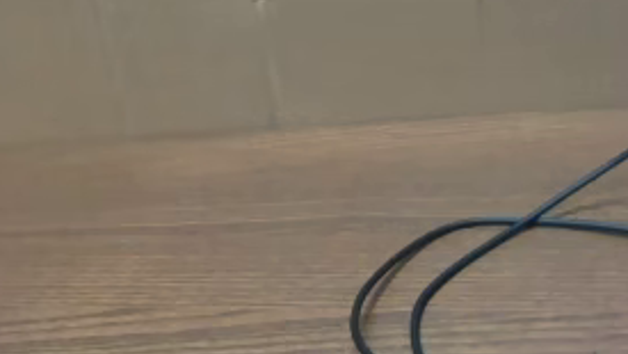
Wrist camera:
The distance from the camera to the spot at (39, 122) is 0.699m.
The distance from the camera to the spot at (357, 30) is 0.605m.
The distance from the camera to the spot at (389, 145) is 0.592m.
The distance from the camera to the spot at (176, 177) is 0.597m.
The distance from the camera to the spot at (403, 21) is 0.595m.
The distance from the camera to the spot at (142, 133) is 0.685m.
